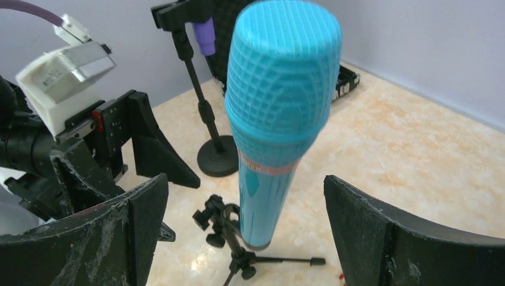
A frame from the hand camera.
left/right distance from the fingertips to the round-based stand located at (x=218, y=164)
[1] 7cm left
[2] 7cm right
1
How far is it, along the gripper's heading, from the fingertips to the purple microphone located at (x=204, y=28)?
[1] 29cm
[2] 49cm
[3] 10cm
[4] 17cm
1
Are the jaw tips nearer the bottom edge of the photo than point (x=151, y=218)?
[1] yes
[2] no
2
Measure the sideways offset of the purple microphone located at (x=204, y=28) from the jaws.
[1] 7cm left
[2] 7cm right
1
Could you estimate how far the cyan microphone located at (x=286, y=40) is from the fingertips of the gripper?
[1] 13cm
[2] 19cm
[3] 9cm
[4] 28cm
3
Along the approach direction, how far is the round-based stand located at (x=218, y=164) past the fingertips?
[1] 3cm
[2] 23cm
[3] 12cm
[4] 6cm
2
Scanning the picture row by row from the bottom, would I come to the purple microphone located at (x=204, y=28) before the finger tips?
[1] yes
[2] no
2
